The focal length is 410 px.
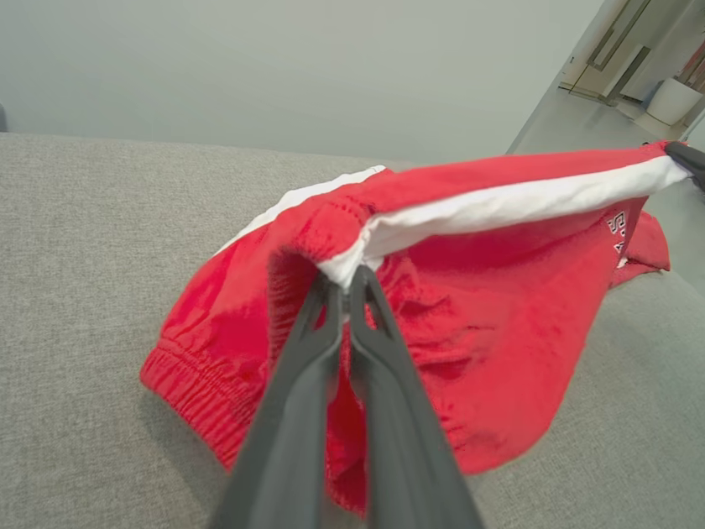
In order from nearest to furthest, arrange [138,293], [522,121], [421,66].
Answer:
1. [138,293]
2. [421,66]
3. [522,121]

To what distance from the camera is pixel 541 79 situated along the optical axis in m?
0.806

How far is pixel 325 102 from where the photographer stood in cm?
65.7

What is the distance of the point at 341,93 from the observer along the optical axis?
656 mm

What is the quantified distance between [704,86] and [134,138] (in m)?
4.736

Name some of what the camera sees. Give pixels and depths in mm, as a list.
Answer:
- gathered waistband (195,386): 151 mm

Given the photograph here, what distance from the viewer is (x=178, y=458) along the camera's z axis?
0.522ft

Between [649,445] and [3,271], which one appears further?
[649,445]

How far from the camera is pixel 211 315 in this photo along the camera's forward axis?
0.529 feet

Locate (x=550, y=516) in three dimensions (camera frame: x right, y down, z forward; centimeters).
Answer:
(10.1, 12.8, 20.9)

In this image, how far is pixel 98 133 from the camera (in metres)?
0.537

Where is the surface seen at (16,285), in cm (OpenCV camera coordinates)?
(-16.0, 1.0, 18.2)

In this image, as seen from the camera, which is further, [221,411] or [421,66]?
[421,66]

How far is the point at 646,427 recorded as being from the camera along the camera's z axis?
28.3 centimetres

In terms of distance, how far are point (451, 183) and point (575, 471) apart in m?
0.204

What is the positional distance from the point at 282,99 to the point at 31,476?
1.935 feet

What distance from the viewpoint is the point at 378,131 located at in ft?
2.427

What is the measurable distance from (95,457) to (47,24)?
0.522m
